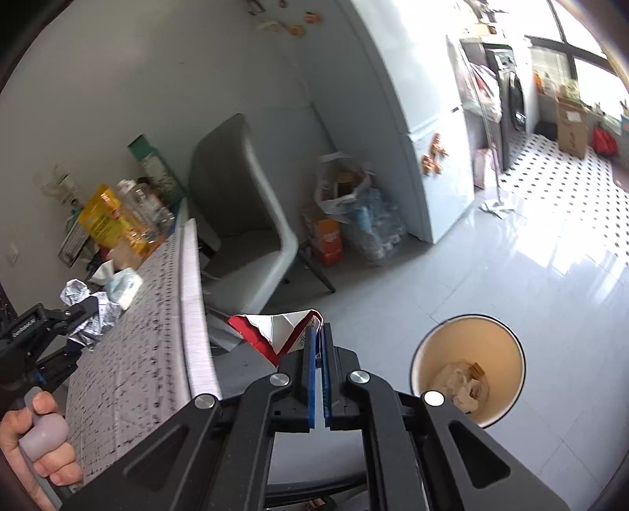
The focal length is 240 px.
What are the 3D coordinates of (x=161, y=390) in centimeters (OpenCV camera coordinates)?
(-18.3, 14.4, 22.0)

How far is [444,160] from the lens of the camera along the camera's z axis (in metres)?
0.845

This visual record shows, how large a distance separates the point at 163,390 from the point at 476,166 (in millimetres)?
1596

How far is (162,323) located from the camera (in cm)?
31.0

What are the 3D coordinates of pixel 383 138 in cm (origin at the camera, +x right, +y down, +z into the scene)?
(27.1, -51.8, 82.8)

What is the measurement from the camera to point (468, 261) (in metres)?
0.939

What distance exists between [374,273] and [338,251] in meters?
0.230

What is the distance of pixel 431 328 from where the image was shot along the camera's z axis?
2.780 ft

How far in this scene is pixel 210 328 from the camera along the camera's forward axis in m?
1.134

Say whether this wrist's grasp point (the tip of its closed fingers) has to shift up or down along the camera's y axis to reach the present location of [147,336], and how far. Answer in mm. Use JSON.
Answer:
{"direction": "down", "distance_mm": 70}

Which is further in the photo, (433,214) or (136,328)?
(433,214)

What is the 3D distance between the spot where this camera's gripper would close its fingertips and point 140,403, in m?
0.283

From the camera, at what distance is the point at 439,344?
46.9 centimetres

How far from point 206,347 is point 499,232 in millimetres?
1282

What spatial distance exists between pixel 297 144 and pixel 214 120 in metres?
0.426

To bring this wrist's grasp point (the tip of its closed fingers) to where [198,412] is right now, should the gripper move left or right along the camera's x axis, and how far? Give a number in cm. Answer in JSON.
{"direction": "left", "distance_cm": 3.6}

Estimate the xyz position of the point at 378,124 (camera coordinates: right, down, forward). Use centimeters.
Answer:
(24.6, -55.6, 78.2)

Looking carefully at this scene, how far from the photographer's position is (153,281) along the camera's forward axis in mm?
436

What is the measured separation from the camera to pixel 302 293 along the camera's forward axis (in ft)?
4.138

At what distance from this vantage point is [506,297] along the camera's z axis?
0.747 meters

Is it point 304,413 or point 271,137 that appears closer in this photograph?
point 304,413

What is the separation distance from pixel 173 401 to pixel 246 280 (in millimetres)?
621

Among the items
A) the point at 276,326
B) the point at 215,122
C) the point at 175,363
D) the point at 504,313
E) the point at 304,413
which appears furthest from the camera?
the point at 215,122

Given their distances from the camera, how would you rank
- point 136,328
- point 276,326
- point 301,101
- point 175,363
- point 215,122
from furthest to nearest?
point 301,101, point 215,122, point 136,328, point 175,363, point 276,326

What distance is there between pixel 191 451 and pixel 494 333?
0.551 metres

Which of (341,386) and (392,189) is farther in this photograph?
(392,189)

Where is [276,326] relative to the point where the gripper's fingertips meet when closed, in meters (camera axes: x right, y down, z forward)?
(-0.022, -0.005, 0.002)
